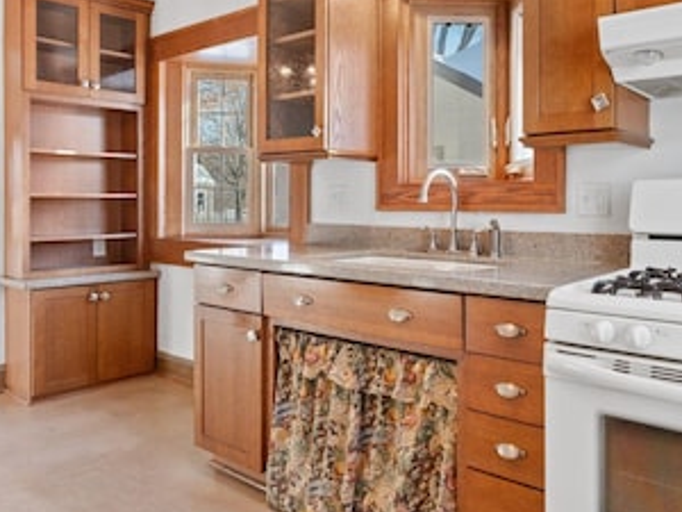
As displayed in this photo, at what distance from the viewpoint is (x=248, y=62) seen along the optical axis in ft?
15.0

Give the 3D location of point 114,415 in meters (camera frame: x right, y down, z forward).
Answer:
(-1.23, 0.88, 4.02)

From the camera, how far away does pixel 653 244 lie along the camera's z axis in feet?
6.41

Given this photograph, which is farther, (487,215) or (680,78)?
(487,215)

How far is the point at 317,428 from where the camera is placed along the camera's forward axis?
2.47 metres

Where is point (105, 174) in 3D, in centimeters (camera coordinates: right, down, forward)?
(-163, -60, 495)

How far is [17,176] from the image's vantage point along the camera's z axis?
439 centimetres

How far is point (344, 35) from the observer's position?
2.84 meters

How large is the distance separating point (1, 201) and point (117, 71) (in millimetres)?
1146

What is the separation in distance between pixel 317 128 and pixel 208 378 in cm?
119

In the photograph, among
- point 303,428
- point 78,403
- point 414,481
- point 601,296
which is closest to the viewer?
point 601,296

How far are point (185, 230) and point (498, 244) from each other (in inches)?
110

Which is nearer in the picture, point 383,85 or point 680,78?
point 680,78

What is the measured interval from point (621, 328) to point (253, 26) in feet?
10.2

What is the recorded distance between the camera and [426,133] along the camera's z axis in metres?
2.93

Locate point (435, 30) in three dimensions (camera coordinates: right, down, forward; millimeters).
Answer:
(433, -1018, 2841)

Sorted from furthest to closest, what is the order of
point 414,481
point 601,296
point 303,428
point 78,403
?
point 78,403 → point 303,428 → point 414,481 → point 601,296

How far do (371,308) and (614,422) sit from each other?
914mm

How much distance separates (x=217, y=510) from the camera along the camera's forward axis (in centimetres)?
274

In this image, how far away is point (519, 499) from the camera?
1846 millimetres

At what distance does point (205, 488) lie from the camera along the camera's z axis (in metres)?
2.96

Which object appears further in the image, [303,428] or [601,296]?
[303,428]

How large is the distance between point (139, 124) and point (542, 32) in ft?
11.3
